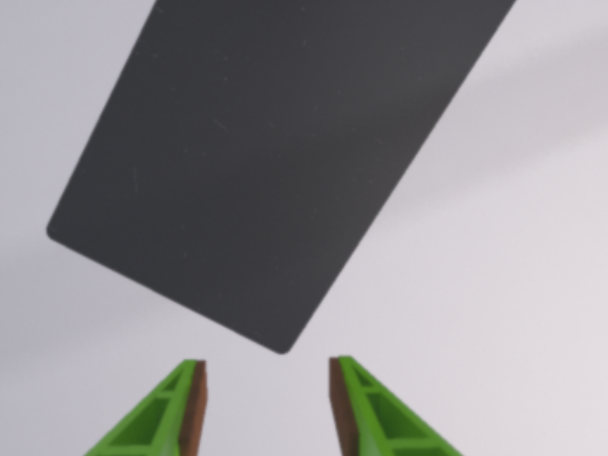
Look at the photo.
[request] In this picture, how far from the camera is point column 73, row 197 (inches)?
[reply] Depth: 15.0 in.
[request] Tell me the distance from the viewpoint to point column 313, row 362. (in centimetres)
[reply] Looks like 44.0 cm.
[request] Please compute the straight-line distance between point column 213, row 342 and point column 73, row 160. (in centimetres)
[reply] Approximately 18.9 cm.
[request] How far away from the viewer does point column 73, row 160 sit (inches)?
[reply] About 14.7 in from the camera.
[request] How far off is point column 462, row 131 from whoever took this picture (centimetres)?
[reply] The depth is 39.3 cm.
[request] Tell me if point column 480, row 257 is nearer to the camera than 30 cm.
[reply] Nope
